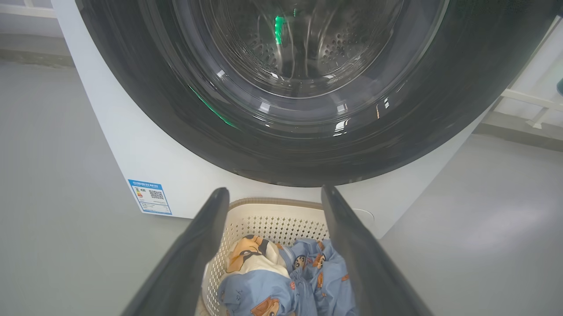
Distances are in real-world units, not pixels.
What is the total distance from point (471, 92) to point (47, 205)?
0.855m

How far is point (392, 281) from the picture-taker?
60 millimetres

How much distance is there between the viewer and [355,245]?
7.5 centimetres

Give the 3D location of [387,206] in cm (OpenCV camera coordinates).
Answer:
(22.5, 8.0, 46.0)

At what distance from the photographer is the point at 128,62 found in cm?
25.0

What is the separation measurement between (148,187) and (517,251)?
1026mm

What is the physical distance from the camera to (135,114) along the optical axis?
32.5 cm

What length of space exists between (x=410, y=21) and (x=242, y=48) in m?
0.213

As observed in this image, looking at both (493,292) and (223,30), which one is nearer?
(223,30)

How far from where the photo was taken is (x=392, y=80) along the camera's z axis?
0.932 feet

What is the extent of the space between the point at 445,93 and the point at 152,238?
0.597 m

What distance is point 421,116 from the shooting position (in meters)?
0.276

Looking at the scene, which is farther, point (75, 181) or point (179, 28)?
point (75, 181)

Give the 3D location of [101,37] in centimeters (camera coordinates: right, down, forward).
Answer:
(-20.4, -15.0, 23.2)

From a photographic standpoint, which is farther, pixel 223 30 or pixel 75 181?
pixel 75 181

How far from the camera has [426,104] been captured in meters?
0.268

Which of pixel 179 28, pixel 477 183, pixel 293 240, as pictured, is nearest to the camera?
pixel 179 28

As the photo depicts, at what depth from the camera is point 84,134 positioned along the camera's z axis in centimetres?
71.0

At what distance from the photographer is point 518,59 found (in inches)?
8.44

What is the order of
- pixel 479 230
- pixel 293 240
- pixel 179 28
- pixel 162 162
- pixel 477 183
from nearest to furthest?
pixel 179 28, pixel 162 162, pixel 293 240, pixel 479 230, pixel 477 183

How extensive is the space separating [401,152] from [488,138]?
1331mm

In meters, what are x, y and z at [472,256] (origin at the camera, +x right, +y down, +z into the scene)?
(0.528, 0.243, 0.581)

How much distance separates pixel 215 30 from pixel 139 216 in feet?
1.526
